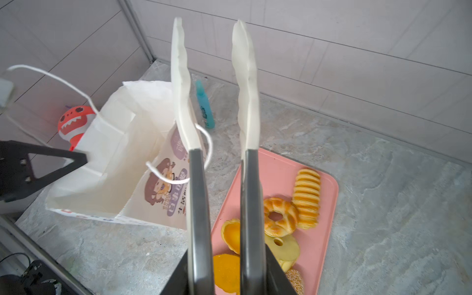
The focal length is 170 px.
In this wrist-cam shot, is the pink tray at (279, 169) on the left or the right side of the fingers?
Options: left | right
Answer: right
